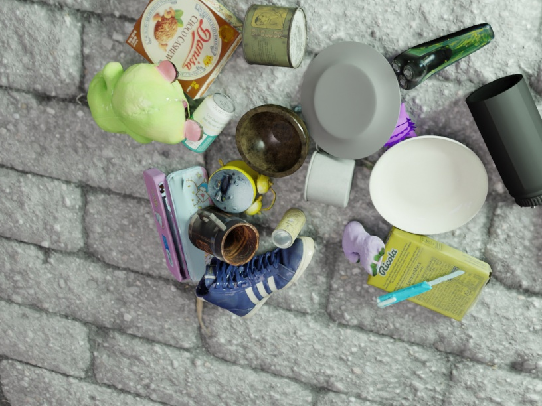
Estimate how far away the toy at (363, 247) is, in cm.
102.1
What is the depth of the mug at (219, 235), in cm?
103.2
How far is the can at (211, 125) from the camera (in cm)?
100.6
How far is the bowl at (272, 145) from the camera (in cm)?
98.5
